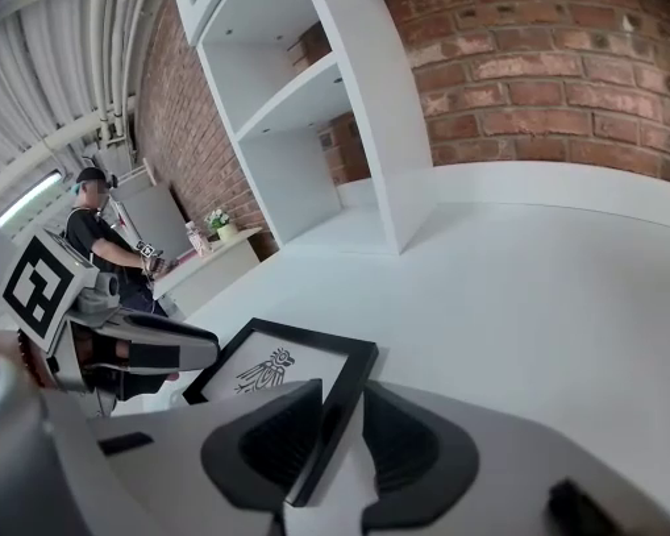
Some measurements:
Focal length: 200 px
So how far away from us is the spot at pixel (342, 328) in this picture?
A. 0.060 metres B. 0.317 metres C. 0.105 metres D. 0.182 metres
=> D.
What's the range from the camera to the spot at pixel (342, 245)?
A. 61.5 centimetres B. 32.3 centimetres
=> B.
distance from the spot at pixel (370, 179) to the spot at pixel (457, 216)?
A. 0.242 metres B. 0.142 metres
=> A.
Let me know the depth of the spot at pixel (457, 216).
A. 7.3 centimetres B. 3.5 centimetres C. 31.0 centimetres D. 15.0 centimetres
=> C.
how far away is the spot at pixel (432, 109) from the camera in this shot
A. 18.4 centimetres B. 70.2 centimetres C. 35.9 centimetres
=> C.
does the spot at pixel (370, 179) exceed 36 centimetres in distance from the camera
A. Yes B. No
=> A.
